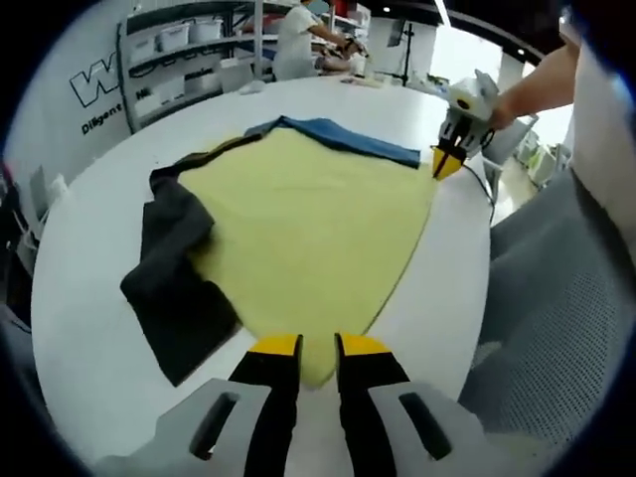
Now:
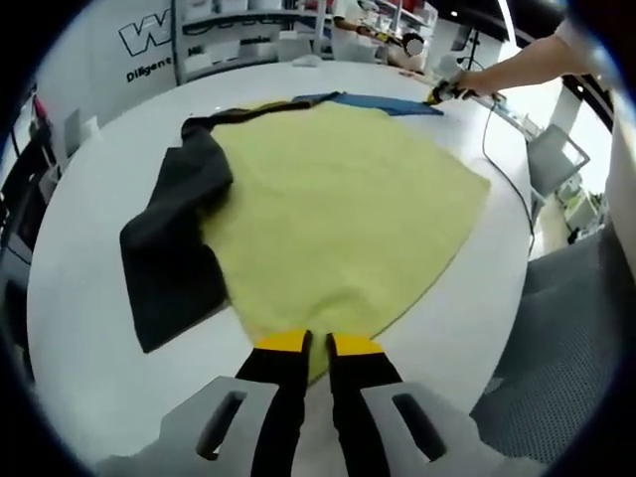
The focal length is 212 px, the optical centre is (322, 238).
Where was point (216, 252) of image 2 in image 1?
[218, 285]
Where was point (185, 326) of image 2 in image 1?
[207, 354]
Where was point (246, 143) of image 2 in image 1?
[215, 185]
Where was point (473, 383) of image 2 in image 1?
[460, 342]
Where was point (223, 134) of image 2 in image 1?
[190, 180]
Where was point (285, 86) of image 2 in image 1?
[235, 118]
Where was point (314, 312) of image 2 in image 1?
[311, 320]
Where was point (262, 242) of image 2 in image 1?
[253, 270]
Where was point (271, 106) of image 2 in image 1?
[227, 144]
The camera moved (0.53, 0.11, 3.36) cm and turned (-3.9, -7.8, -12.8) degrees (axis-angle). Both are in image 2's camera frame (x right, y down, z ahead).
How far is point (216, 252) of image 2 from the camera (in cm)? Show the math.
In image 1: (218, 285)
Lens distortion: too large to triangulate
Depth ≈ 14.9 cm
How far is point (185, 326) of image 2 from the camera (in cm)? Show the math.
In image 1: (207, 354)
Lens distortion: too large to triangulate
Depth ≈ 11.3 cm
